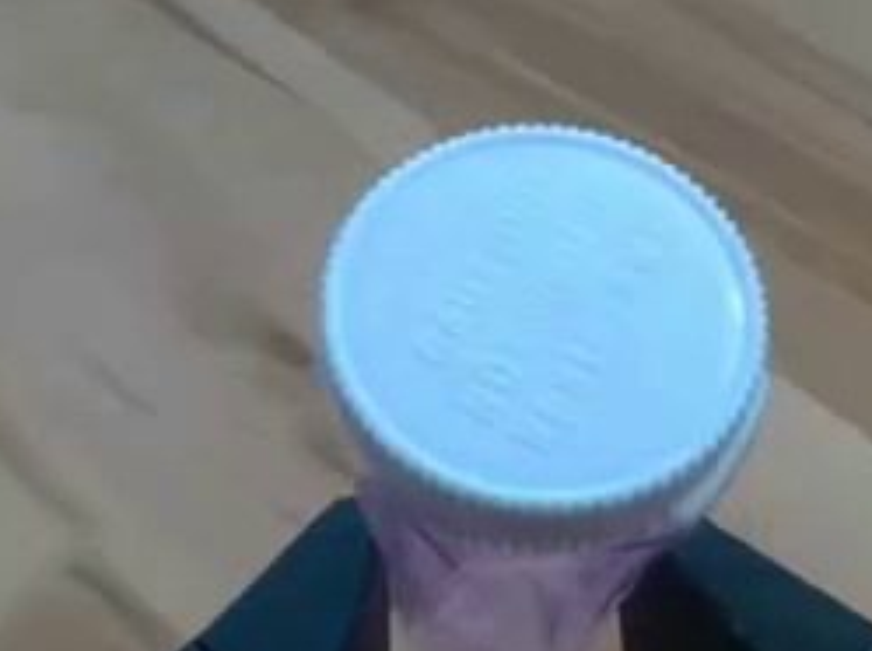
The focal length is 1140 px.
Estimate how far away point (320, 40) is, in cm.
21.5
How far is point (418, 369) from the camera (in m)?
0.067
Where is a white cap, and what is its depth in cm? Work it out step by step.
Position in the image: (541, 292)
Opposite edges: (323, 336), (765, 336)
Size in pixels = 765 - 323 = 442 px
Physical size ~ 2.7 cm
Distance = focal length * physical size / size in pixels = 1140 * 2.7 / 442 = 7.0 cm
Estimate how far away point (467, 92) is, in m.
0.204
